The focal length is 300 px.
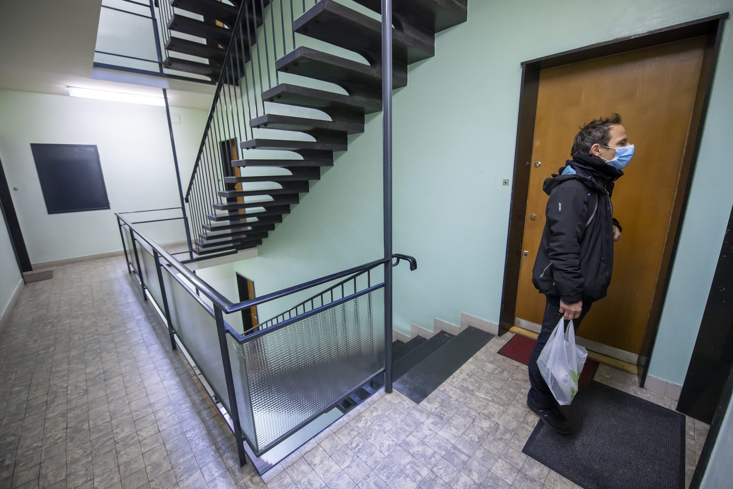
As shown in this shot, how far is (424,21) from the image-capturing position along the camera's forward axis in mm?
2150

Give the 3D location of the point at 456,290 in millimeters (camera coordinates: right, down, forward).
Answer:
(796, 405, 2639)

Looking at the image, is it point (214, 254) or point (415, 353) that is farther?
point (214, 254)

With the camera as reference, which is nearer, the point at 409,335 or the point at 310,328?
the point at 310,328

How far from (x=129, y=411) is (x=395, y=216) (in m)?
2.50

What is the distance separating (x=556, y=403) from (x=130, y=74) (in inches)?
212

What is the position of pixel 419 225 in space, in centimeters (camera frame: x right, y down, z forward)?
(49, -18, 276)

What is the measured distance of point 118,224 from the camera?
4.49m

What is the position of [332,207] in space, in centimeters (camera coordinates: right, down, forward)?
(-40, -45, 358)

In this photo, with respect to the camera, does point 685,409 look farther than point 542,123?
No

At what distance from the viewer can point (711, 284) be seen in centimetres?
148

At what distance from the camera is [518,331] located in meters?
2.47

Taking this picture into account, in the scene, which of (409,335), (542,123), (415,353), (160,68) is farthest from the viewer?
(160,68)

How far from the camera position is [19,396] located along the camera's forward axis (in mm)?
2119

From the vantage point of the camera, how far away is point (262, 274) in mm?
5512

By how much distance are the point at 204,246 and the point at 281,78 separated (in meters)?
2.48

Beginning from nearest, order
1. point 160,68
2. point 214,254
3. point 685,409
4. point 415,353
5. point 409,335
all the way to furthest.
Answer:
point 685,409 → point 415,353 → point 409,335 → point 160,68 → point 214,254

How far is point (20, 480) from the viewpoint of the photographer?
1.51m

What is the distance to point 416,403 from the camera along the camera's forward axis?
1.81m

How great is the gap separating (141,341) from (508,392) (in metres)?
3.15

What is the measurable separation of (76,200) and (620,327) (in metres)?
7.91

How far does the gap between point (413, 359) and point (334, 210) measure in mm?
1929

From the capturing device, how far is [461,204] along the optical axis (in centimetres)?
241
